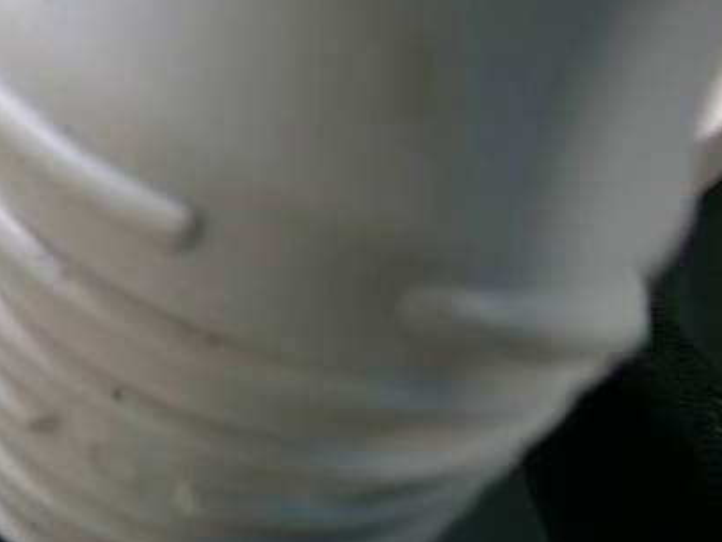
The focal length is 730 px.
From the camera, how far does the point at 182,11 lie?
0.047 meters

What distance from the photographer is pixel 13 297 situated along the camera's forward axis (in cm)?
5.4

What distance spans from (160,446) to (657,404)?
44 millimetres

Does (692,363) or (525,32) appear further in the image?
(692,363)

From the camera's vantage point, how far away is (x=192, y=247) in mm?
51

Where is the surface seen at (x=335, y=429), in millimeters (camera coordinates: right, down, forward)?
(-2, 12, 58)

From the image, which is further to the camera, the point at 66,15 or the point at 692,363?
the point at 692,363

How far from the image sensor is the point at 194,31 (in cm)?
4.7

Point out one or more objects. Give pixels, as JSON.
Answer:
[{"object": "threads", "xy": [246, 439]}]

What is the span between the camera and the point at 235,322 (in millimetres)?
54

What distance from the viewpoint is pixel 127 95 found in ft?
0.158

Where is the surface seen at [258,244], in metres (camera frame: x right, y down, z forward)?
(-0.007, -0.002, 0.051)

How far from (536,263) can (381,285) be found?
1.3 cm

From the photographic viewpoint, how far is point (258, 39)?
4.7 centimetres

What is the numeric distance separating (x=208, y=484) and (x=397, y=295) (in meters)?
0.021

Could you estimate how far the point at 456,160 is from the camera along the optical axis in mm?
52

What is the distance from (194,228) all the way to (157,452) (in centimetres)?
1.9
